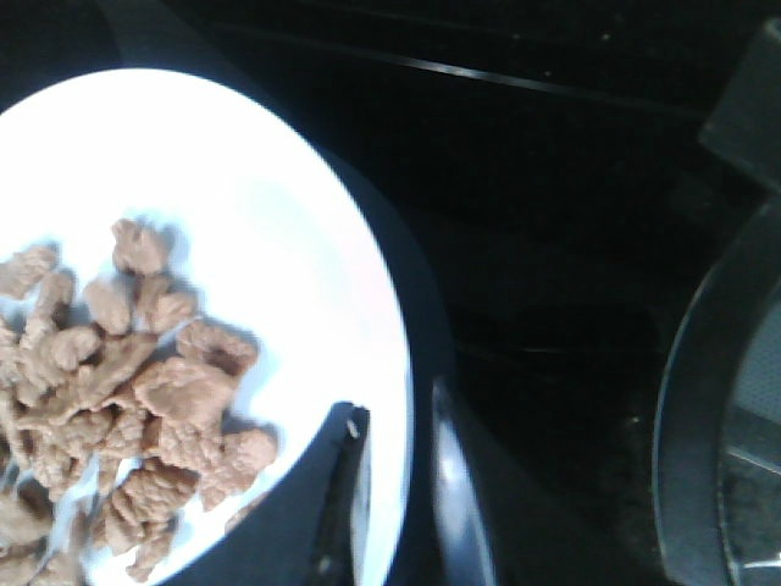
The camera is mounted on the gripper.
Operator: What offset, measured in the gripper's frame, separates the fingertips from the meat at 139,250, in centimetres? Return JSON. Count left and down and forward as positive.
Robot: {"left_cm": 7.7, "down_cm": -1.6, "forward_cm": 7.3}
